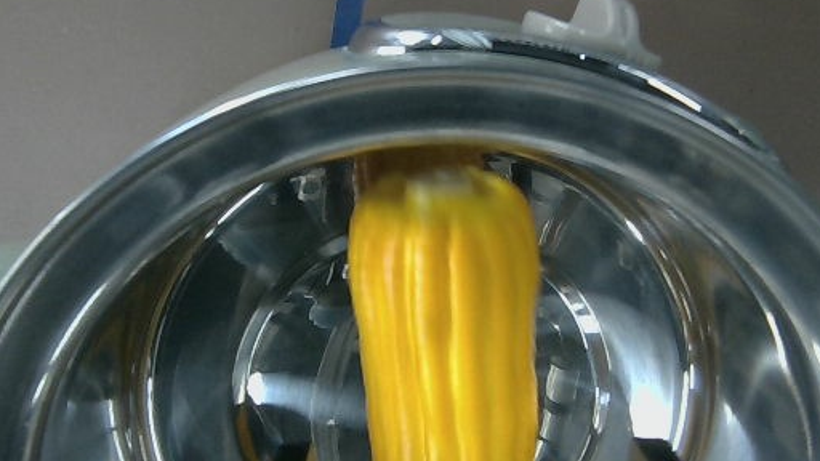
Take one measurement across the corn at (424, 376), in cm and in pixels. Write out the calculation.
True span ≈ 4.7 cm
Endpoints: (364, 376), (534, 376)
Span in pixels = 534 − 364 = 170 px
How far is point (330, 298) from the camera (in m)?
0.257
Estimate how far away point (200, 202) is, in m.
0.157
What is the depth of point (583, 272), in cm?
25.2
